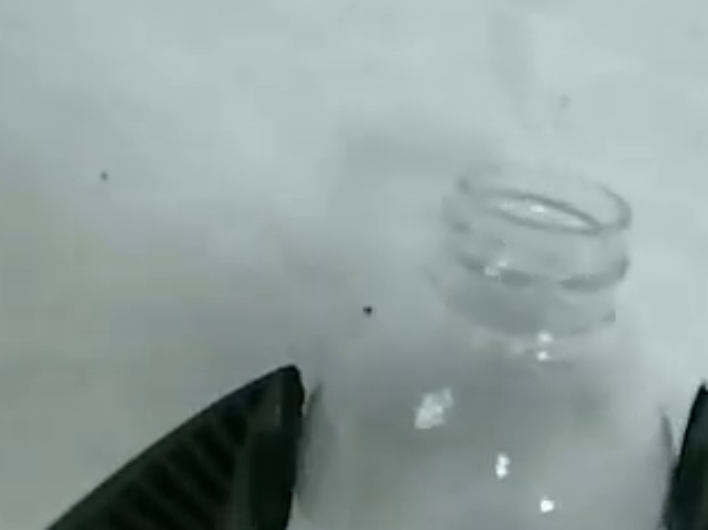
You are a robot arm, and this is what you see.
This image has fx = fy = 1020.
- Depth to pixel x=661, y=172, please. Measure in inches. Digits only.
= 4.9
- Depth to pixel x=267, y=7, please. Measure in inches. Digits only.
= 4.6
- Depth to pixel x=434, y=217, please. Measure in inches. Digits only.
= 5.0
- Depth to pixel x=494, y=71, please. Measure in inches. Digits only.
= 4.7
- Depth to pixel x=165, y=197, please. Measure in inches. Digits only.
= 5.1
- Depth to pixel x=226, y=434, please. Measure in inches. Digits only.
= 4.8
